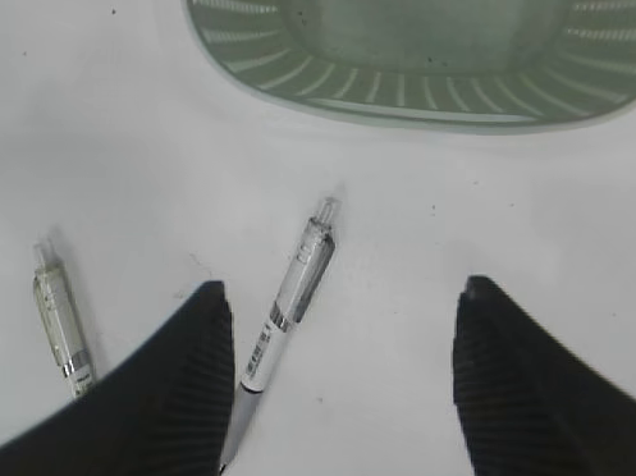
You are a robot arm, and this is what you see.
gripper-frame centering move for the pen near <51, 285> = left 5.1 inches / down 3.9 inches
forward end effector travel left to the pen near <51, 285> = 5.7 inches
